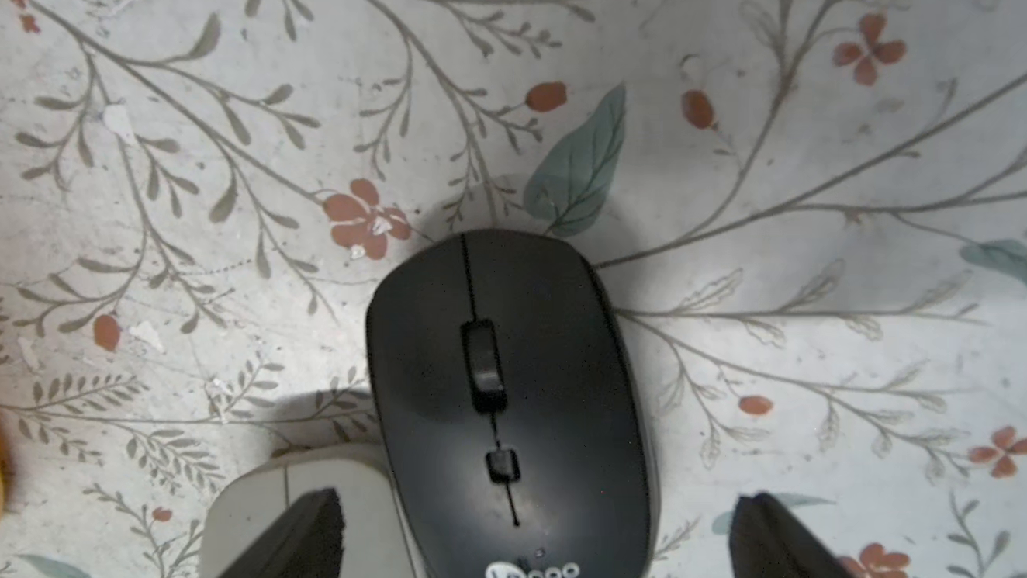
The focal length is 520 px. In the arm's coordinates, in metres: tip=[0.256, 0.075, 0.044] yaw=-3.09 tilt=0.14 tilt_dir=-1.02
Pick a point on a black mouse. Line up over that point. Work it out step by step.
Black mouse: pixel (513, 426)
Spot straight below the gripper: (550, 449)
Offset right in the picture ≈ -0.008 m
Offset up in the picture ≈ 0.003 m
Picture right, in the arm's axes = (cos(yaw), sin(yaw)) = (cos(-3.09), sin(-3.09)) = (-0.999, -0.052)
Picture up, in the arm's axes = (-sin(yaw), cos(yaw)) = (0.052, -0.999)
Move = offset right × picture right + offset up × picture up = -0.008 × (-0.999, -0.052) + 0.003 × (0.052, -0.999) = (0.008, -0.003) m
New position = tip + move = (0.256, 0.075) + (0.008, -0.003) = (0.264, 0.072) m
Length of the move = √(0.008² + (-0.003)²) = 0.009 m
Lined up to begin with (within 0.02 m)? 0.009 < 0.02, so yes
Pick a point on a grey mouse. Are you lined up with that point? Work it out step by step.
Grey mouse: pixel (376, 541)
Spot straight below the gripper: (550, 449)
Offset right in the picture ≈ -0.045 m
Offset up in the picture ≈ -0.039 m
Picture right, in the arm's axes = (cos(yaw), sin(yaw)) = (cos(-3.09), sin(-3.09)) = (-0.999, -0.052)
Picture up, in the arm's axes = (-sin(yaw), cos(yaw)) = (0.052, -0.999)
Move = offset right × picture right + offset up × picture up = -0.045 × (-0.999, -0.052) + (-0.039) × (0.052, -0.999) = (0.043, 0.041) m
New position = tip + move = (0.256, 0.075) + (0.043, 0.041) = (0.299, 0.116) m
Length of the move = √(0.043² + 0.041²) = 0.059 m
Lined up (within 0.02 m)? 0.059 ≥ 0.02, so no
